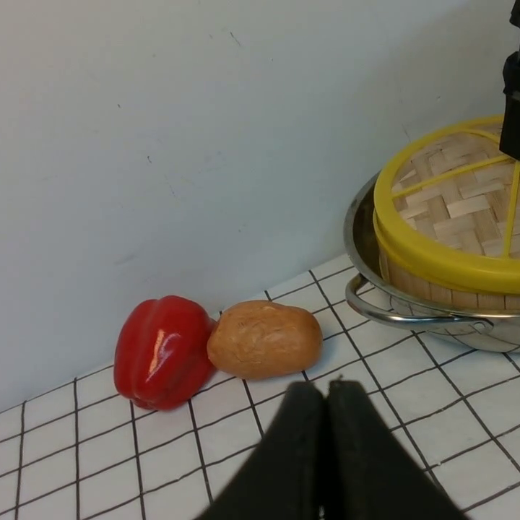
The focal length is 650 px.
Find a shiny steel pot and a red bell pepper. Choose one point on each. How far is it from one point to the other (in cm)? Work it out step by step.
Shiny steel pot: at (511, 331), depth ~ 45.3 cm
Red bell pepper: at (161, 370), depth ~ 51.4 cm
Offset across the image ~ 25.9 cm
Depth offset = 51.4 - 45.3 = 6.1 cm
Straight-line distance = sqrt(offset across the image**2 + depth offset**2) = sqrt(25.9**2 + 6.1**2) = 26.6 cm
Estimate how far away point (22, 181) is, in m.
0.507
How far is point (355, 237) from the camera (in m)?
0.539
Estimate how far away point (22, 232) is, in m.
0.526
